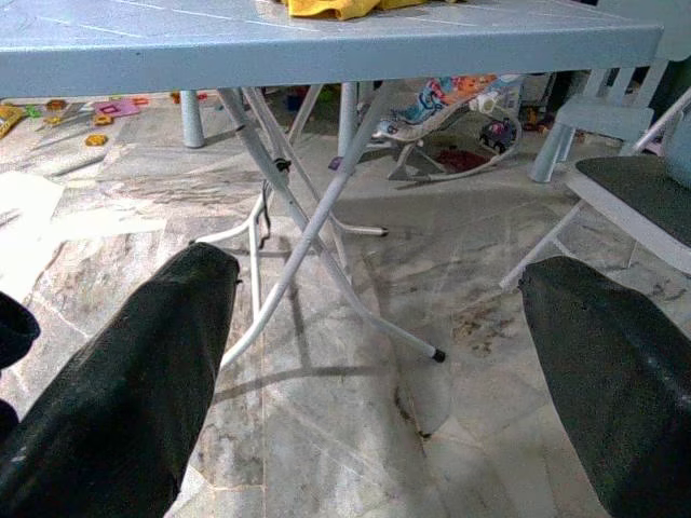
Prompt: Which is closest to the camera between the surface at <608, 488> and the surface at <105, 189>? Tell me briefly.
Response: The surface at <608, 488>, I think.

